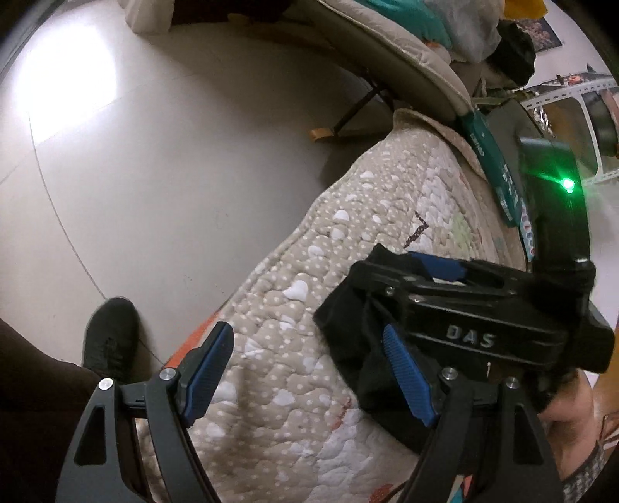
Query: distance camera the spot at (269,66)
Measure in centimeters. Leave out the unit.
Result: 63.6
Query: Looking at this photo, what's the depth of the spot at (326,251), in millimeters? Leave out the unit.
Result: 194
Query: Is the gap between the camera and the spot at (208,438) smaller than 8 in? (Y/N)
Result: Y
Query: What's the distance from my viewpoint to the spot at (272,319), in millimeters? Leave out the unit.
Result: 162
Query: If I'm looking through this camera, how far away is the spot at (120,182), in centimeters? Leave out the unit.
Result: 33.9
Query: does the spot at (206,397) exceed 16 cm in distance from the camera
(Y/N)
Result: N
